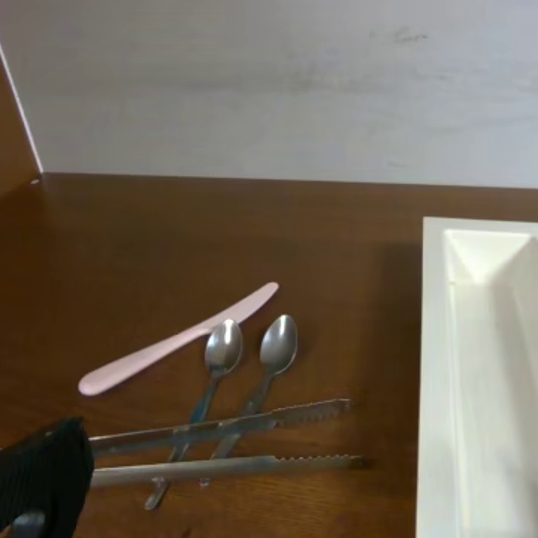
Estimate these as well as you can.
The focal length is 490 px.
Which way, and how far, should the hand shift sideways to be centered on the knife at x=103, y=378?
Laterally, the knife at x=103, y=378 lies away from the gripper tips by 0.156 m left.

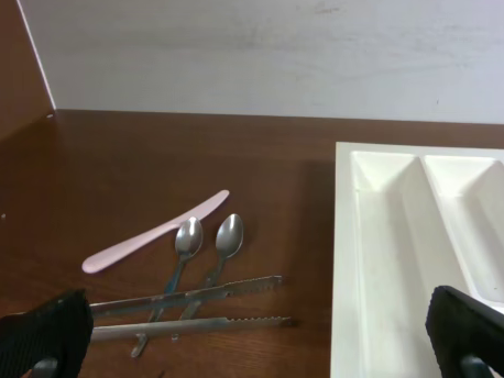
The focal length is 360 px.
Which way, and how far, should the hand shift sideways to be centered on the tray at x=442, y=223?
Laterally, the tray lies away from the gripper tips by 0.155 m right.

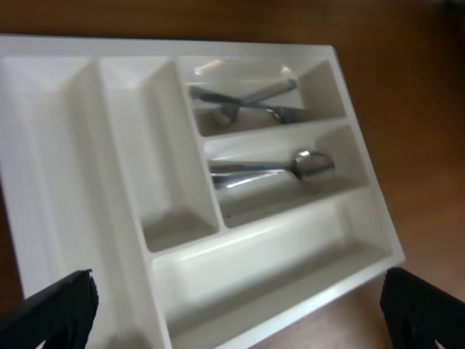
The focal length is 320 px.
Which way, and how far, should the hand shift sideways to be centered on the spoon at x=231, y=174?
Laterally, the spoon at x=231, y=174 lies away from the gripper tips by 0.013 m left.

